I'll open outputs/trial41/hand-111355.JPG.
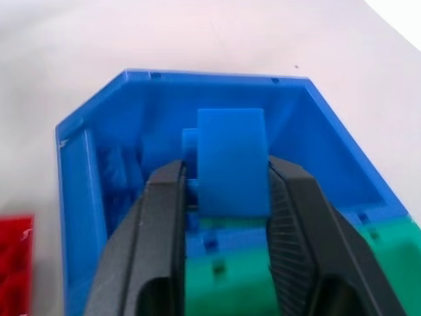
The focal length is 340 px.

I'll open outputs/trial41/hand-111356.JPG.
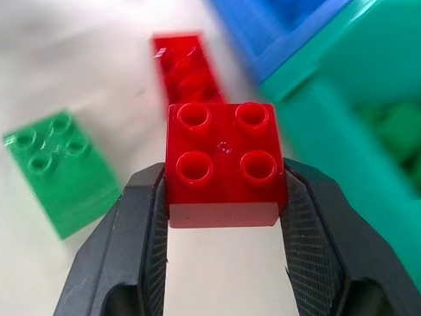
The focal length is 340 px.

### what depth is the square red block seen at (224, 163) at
92 mm

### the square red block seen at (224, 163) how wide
32 mm

